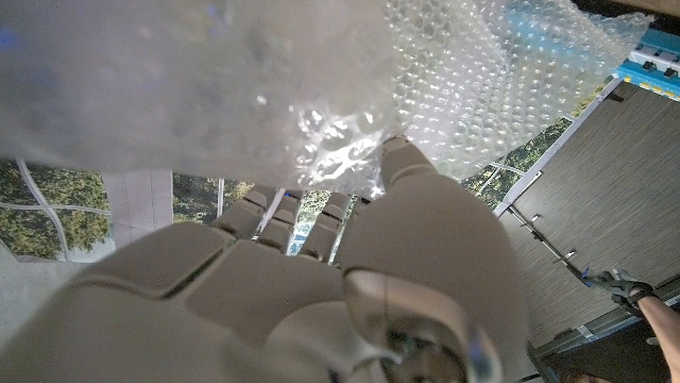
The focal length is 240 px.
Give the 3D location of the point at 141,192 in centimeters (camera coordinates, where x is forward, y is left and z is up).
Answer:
(60.2, 51.6, 1.7)

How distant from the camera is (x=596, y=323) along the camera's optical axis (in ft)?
4.57

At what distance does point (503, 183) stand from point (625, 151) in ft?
3.61

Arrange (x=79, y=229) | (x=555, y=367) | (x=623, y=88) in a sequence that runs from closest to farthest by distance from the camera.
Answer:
1. (x=79, y=229)
2. (x=623, y=88)
3. (x=555, y=367)

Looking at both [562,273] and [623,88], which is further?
[562,273]

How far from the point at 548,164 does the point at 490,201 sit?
1165mm

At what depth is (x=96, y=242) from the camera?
26.06 inches

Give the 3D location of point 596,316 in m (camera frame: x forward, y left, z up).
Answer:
(1.413, -1.505, -0.645)

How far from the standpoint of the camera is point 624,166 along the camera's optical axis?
131.7 centimetres

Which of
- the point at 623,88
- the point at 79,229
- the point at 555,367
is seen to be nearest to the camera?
the point at 79,229

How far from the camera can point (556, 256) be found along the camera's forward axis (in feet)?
5.22

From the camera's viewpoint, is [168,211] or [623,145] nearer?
[168,211]

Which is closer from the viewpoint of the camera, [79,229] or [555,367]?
[79,229]

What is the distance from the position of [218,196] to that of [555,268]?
80.73 inches

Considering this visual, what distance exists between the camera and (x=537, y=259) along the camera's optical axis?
1690mm

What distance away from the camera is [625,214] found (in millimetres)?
1315

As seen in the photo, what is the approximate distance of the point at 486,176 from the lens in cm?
81.9

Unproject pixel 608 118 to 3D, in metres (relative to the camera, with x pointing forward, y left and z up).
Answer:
(1.373, -1.530, 0.433)

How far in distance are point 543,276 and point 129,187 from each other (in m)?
2.27

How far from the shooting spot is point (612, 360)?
4.380 feet

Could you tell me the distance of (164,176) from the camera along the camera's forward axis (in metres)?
0.59

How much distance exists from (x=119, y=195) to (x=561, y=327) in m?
2.36

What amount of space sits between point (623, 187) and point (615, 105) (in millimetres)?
430
